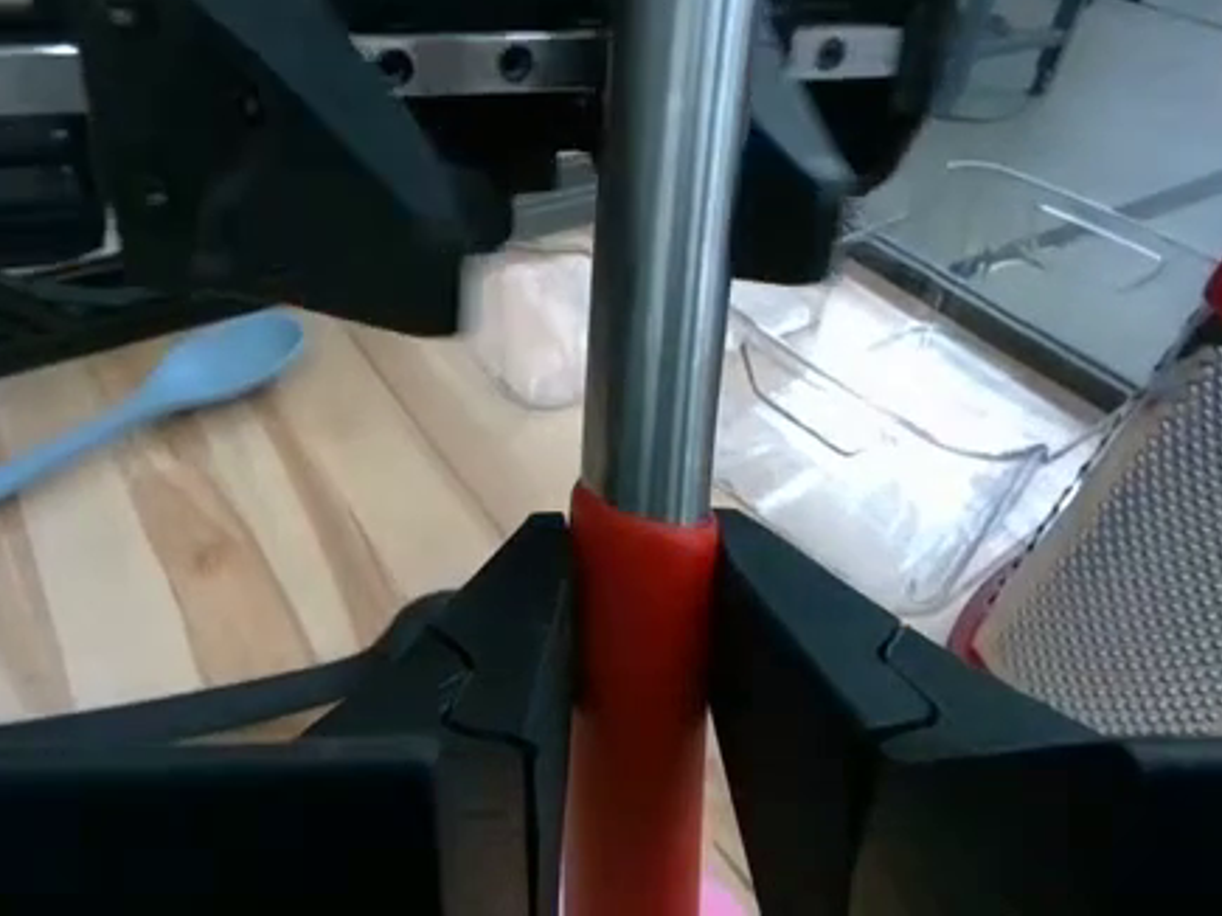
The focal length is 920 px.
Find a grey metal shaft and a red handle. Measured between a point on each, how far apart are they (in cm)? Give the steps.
Grey metal shaft: pixel (681, 158), depth ≈ 8.8 cm
Red handle: pixel (647, 583), depth ≈ 9.3 cm
Offset across the image ≈ 4.2 cm
Depth offset = 9.3 - 8.8 = 0.5 cm
Straight-line distance = sqrt(offset across the image^2 + depth offset^2) = sqrt(4.2^2 + 0.5^2) = 4.2 cm
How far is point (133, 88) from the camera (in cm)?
11.6
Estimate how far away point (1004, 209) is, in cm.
258.6
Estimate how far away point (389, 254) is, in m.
0.097
